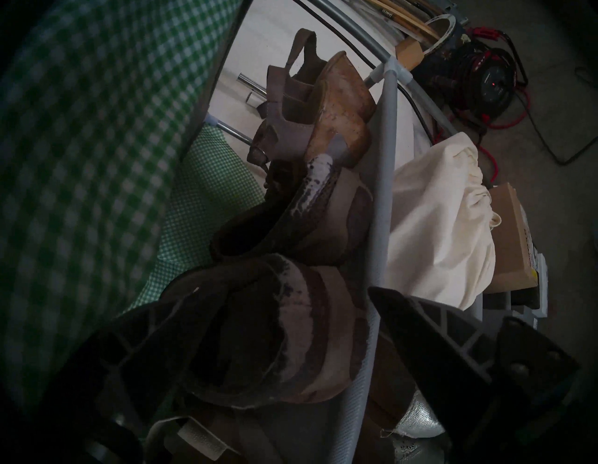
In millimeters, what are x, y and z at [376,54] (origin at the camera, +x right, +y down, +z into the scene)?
(88, -196, 226)

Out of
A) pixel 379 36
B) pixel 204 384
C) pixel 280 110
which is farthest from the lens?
pixel 379 36

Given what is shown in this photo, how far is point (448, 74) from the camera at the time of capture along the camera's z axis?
0.766 meters

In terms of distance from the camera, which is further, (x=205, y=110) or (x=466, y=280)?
(x=205, y=110)

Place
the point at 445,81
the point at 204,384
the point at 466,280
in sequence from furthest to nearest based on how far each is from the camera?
the point at 445,81, the point at 466,280, the point at 204,384

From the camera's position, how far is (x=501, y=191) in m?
0.289

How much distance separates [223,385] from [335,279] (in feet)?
0.274

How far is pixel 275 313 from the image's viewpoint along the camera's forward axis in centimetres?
10.0

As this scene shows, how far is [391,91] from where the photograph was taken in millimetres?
212

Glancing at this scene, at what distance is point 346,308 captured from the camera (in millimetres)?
113

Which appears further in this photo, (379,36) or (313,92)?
(379,36)

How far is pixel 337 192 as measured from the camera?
148mm

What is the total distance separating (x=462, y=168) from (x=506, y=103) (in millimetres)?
933

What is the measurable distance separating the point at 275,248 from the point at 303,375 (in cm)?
8.4

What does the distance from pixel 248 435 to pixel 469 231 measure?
0.268 metres

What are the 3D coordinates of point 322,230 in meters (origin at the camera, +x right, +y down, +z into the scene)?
(0.016, 0.000, 0.150)

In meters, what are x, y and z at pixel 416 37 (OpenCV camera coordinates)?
(0.610, -0.987, 0.967)

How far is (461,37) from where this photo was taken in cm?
77.1

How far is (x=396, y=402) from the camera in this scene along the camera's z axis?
176mm

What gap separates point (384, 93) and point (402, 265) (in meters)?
0.177

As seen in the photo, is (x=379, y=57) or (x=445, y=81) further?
(x=445, y=81)

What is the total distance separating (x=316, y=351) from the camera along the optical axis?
0.098 m

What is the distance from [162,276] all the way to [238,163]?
0.761 feet
